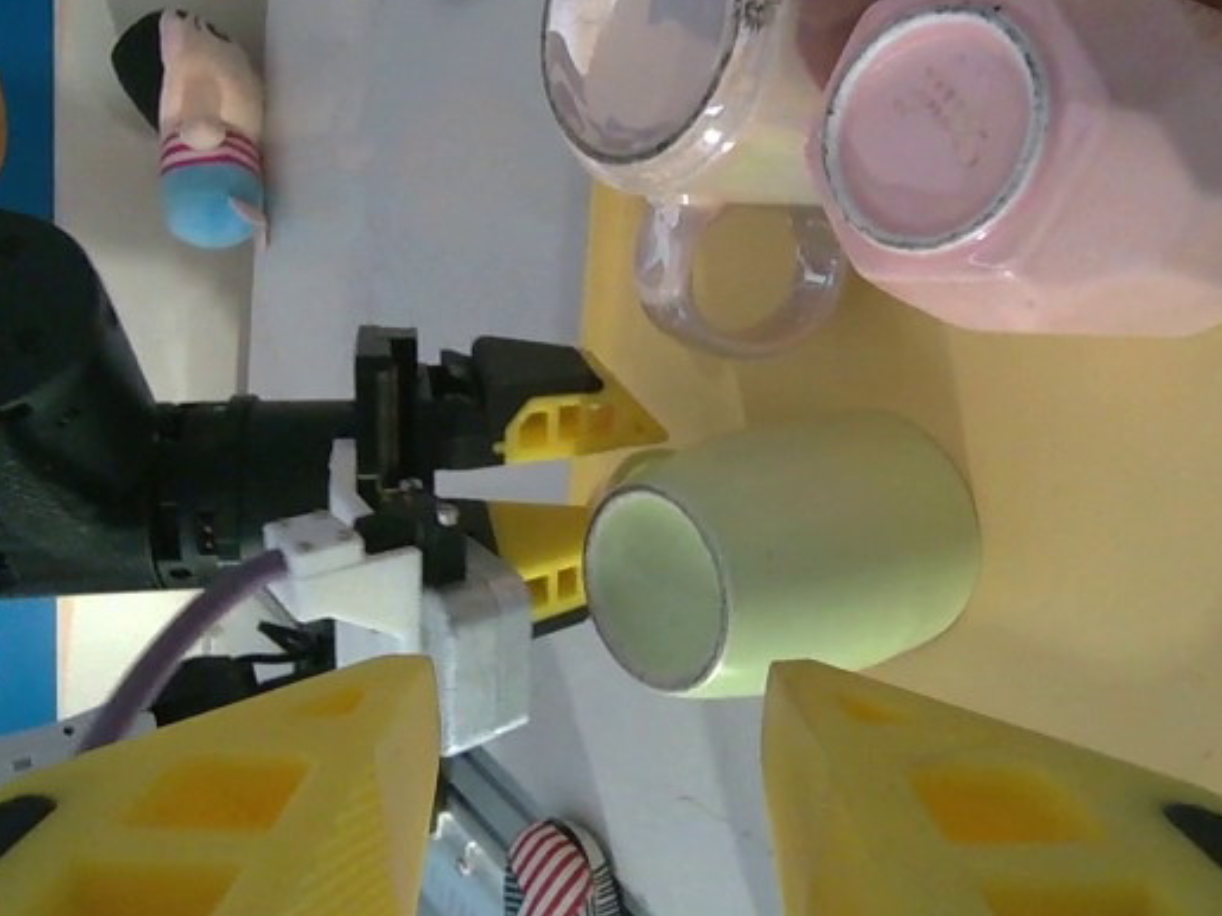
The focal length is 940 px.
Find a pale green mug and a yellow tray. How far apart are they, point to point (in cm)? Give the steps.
Pale green mug: at (807, 544), depth ≈ 25.0 cm
Yellow tray: at (1163, 582), depth ≈ 24.8 cm
Difference across the image ≈ 9.6 cm
Depth difference = 25.0 − 24.8 = 0.2 cm
Total distance = √(difference across the image² + depth difference²) = √(9.6² + 0.2²) = 9.6 cm
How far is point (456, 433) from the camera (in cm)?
26.6
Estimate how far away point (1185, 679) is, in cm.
24.5
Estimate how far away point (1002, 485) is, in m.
0.28
